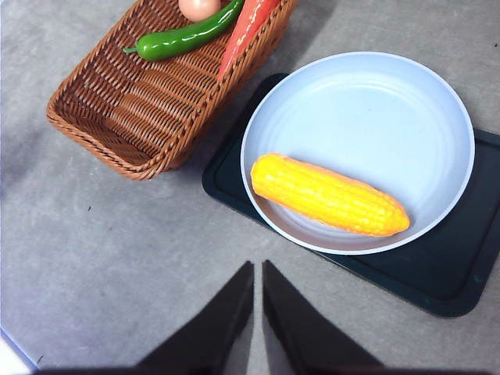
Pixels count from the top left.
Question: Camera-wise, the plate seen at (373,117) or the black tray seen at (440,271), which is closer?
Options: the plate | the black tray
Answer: the black tray

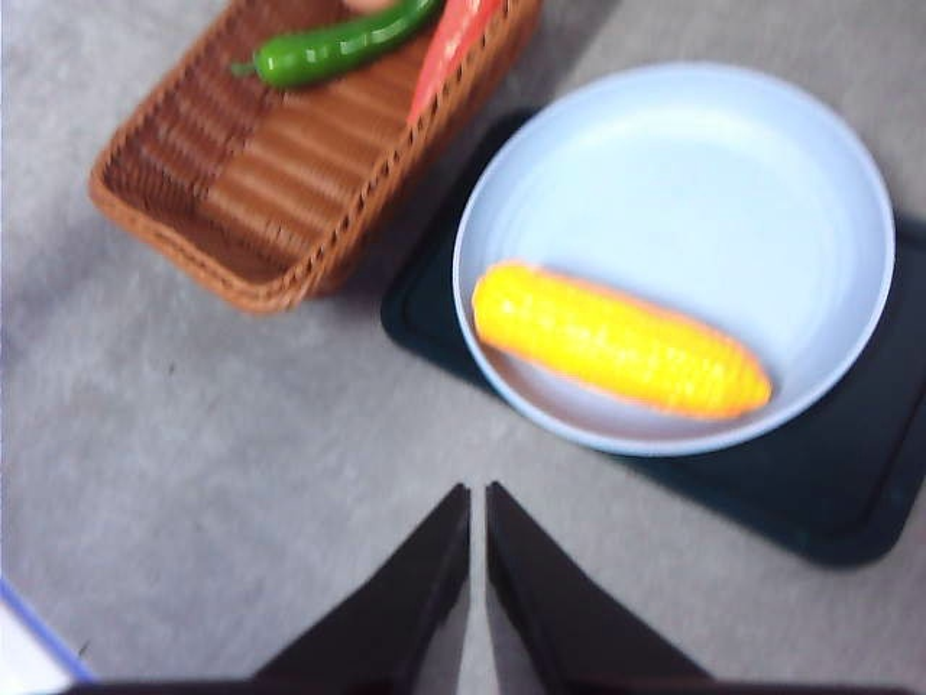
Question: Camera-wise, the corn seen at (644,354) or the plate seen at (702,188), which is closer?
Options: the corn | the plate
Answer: the corn

